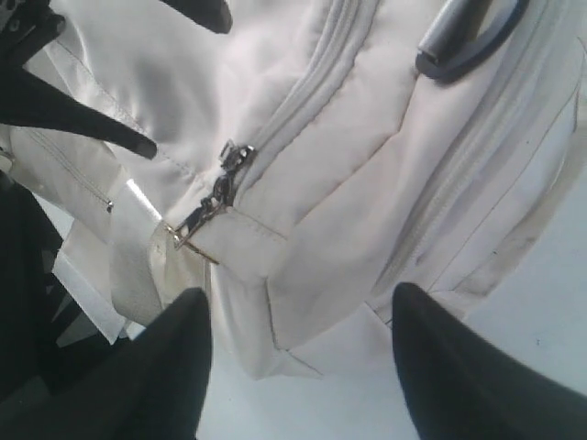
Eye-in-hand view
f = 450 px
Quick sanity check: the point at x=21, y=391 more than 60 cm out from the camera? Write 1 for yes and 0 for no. 0
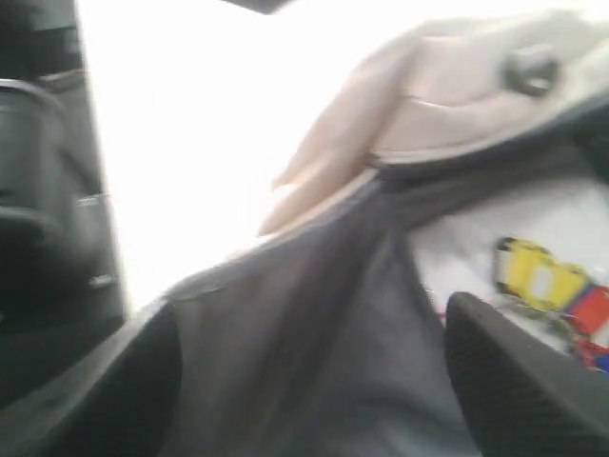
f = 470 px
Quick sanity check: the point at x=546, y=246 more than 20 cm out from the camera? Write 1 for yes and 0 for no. 1
